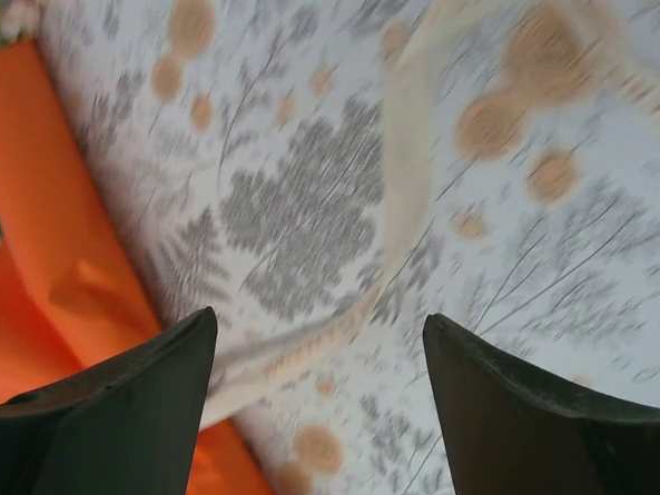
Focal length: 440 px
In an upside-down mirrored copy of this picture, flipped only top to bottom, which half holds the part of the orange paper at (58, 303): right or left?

left

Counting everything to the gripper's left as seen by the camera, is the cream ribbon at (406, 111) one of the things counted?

no

